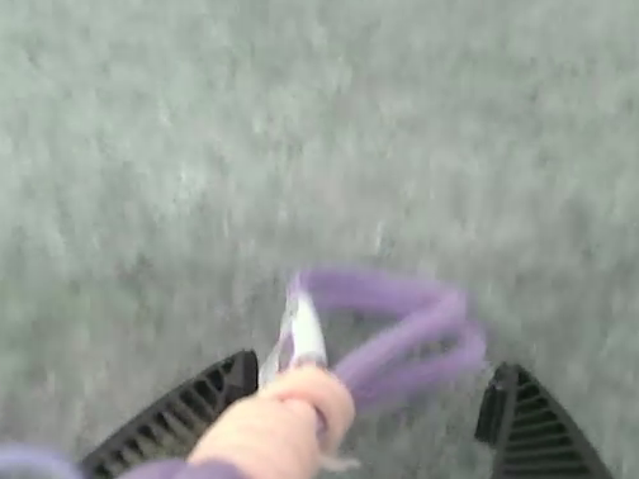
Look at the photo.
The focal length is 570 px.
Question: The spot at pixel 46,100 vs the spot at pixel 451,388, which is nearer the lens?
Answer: the spot at pixel 451,388

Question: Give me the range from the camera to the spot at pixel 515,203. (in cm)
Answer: 19.5 centimetres

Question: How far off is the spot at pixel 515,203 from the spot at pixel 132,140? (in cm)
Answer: 13.3 centimetres

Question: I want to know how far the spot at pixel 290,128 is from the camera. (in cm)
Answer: 20.4 centimetres

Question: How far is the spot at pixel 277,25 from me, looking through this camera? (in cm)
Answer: 22.5 centimetres

